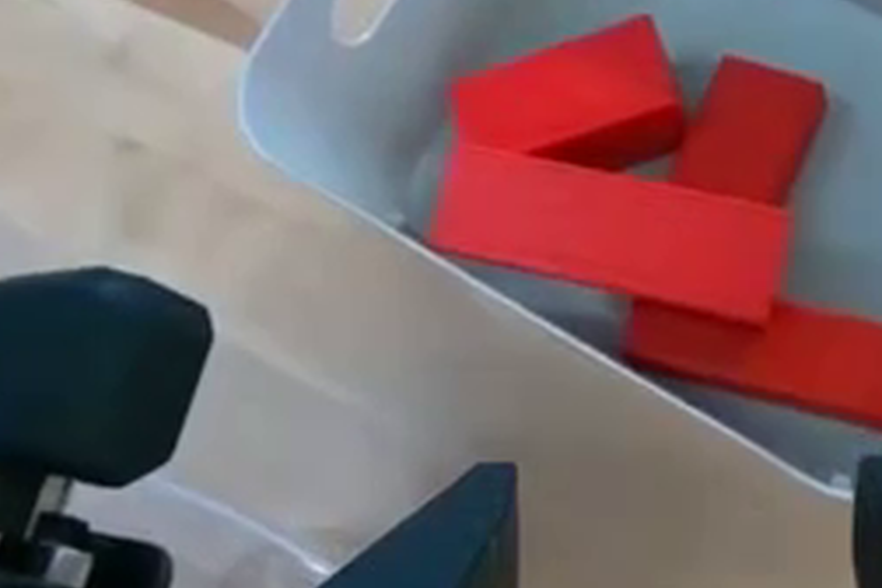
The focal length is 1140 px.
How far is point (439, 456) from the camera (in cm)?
33.3
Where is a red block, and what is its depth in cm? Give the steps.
Pixel: (652, 239)
Endpoints: (441, 194), (783, 270)
Size in the image = √((783 - 441)² + (270 - 194)²) = 350 px
True size ≈ 9.1 cm
Depth = focal length × true size / size in the image = 1140 × 9.1 / 350 = 29.6 cm
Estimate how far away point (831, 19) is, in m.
0.336
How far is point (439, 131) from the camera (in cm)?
35.7
